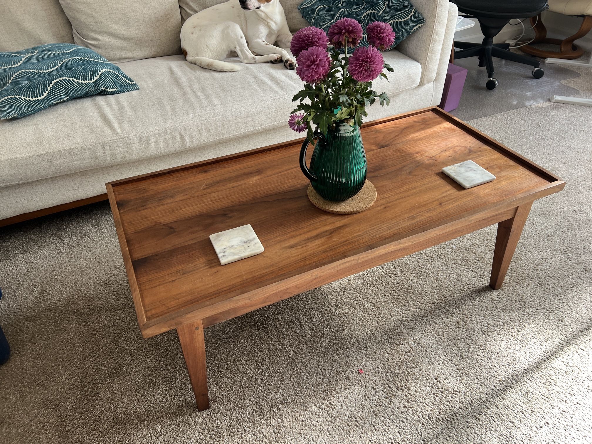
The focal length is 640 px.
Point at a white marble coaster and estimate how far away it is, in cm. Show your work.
Position in the image: (236, 244)
Endpoints: (213, 247), (260, 242)
Size in the image = √((260 − 213)² + (247 − 242)²) = 47 px
True size ≈ 11.2 cm
Distance from the camera = focal length × true size / size in the image = 640 × 11.2 / 47 = 152.5 cm
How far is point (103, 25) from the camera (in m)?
2.388
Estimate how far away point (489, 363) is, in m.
1.712
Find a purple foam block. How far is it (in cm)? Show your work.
Position in the image: (453, 87)
Endpoints: (447, 111), (458, 66)
Size in the image = √((458 − 447)² + (111 − 66)²) = 46 px
True size ≈ 20.0 cm
Distance from the camera = focal length × true size / size in the image = 640 × 20.0 / 46 = 278.3 cm
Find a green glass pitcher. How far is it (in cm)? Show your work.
Position in the image: (336, 163)
Endpoints: (333, 201), (341, 123)
Size in the image = √((341 − 333)² + (201 − 123)²) = 78 px
True size ≈ 19.2 cm
Distance from the camera = focal length × true size / size in the image = 640 × 19.2 / 78 = 157.5 cm
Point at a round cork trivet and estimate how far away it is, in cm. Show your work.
Position in the image: (347, 204)
Endpoints: (312, 203), (375, 198)
Size in the image = √((375 − 312)² + (203 − 198)²) = 63 px
True size ≈ 16.2 cm
Distance from the camera = focal length × true size / size in the image = 640 × 16.2 / 63 = 164.6 cm
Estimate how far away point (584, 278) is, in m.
1.955
